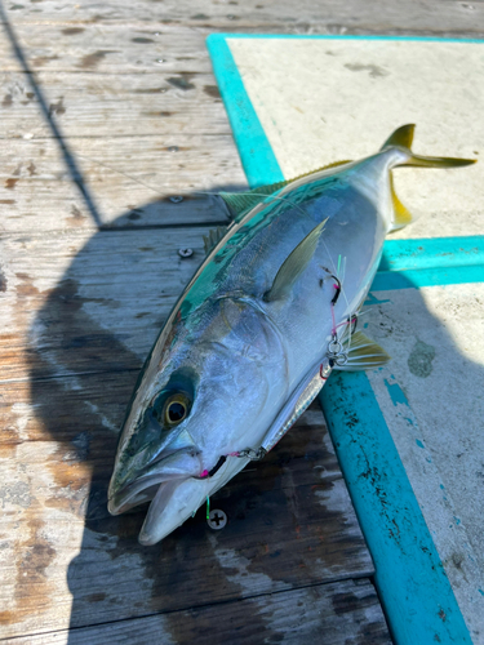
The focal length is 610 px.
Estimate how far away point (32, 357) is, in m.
0.781
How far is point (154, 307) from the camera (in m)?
0.849
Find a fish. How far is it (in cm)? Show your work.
Pixel: (260, 333)
Endpoints: (140, 538), (411, 124)
Size in pixels = sqrt((411 - 140)**2 + (538 - 124)**2) = 495 px
Actual size ~ 54.0 cm
Distance from the camera = focal length * actual size / size in pixels = 610 * 54.0 / 495 = 66.5 cm
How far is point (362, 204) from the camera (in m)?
0.830
